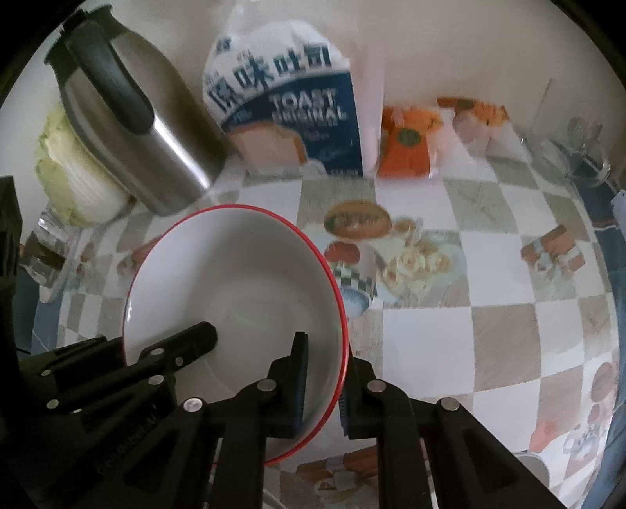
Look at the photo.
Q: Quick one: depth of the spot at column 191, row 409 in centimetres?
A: 6.0
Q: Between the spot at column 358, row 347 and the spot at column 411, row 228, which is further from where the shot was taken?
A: spot at column 411, row 228
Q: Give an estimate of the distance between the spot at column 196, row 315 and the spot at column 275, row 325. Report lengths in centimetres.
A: 5.3
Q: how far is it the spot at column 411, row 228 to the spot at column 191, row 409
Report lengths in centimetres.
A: 18.2
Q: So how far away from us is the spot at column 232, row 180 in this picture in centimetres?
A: 23.7
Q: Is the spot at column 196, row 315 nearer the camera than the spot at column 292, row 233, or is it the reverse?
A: spot at column 292, row 233
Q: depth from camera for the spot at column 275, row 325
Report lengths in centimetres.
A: 13.9
